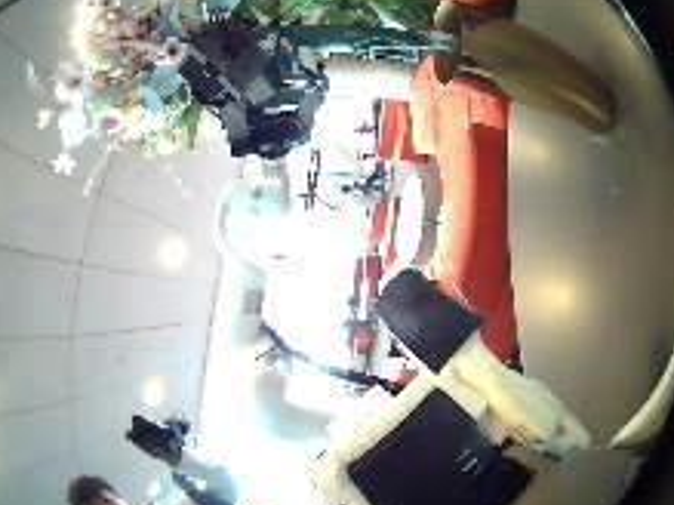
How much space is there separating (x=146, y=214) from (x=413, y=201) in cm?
256.7

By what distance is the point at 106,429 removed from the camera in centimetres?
110.1

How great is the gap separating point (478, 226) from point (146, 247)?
2.50 meters

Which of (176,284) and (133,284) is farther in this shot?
(176,284)

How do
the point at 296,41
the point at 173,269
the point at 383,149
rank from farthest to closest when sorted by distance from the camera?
the point at 383,149
the point at 173,269
the point at 296,41

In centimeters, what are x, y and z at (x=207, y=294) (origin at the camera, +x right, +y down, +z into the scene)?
(-176.1, 60.0, 286.7)

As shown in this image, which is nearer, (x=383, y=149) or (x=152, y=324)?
(x=152, y=324)

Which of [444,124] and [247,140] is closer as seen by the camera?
[247,140]

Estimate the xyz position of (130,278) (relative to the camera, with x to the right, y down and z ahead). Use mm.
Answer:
(-1828, 258, 1557)

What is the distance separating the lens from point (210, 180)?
105.52 inches

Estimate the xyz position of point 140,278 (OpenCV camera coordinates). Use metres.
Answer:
(-1.820, 0.267, 1.669)

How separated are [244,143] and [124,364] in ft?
8.10

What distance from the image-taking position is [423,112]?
79.98 inches

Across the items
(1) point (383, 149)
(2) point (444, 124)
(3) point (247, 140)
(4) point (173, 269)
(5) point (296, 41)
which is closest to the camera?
(5) point (296, 41)

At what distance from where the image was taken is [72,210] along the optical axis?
0.92m

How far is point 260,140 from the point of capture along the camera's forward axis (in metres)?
0.36

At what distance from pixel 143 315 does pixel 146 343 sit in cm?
32.2

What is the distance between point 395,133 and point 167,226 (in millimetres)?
3210

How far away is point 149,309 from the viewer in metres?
1.81

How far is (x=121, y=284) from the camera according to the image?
144.7 centimetres

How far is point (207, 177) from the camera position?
2597 millimetres

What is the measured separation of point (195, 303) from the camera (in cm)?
259.7

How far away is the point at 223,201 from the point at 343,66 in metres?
2.91
